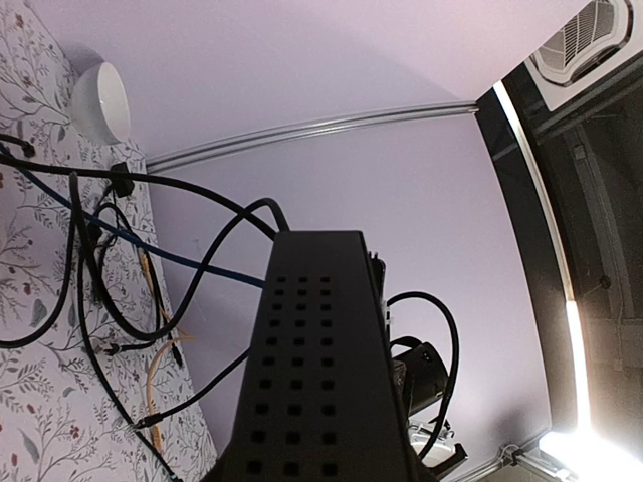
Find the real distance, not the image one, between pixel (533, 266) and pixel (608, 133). 1144 millimetres
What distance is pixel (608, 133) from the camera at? 1743 millimetres
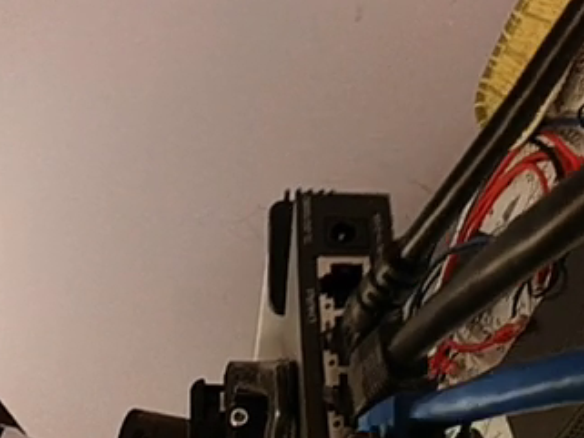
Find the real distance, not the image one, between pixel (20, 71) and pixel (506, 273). 696 millimetres
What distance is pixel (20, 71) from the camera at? 655 millimetres
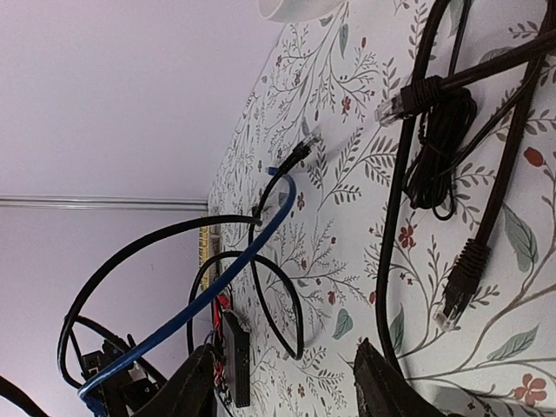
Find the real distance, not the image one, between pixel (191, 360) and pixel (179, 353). 832 millimetres
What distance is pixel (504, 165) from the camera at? 96 millimetres
